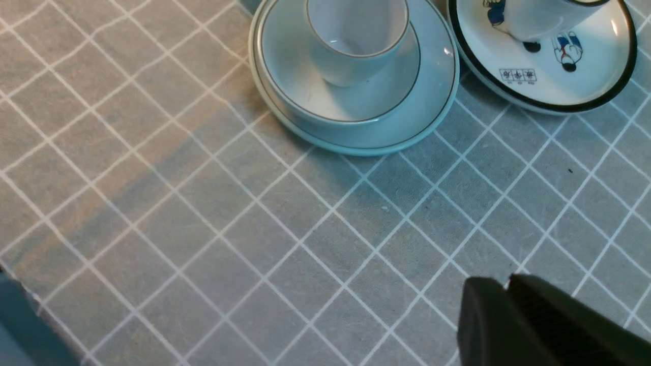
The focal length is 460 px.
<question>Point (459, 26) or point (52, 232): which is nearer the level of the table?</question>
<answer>point (52, 232)</answer>
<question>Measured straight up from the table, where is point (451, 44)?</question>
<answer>2.3 centimetres</answer>
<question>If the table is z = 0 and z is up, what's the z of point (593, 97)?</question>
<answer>1.8 centimetres</answer>
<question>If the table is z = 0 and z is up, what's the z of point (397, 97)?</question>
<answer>4.6 centimetres</answer>
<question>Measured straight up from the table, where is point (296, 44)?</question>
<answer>3.9 centimetres</answer>
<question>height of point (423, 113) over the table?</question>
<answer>1.7 centimetres</answer>
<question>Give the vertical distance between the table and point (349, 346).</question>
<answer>0.0 centimetres</answer>
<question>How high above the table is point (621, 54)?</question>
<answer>1.9 centimetres</answer>
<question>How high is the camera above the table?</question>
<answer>36.1 centimetres</answer>
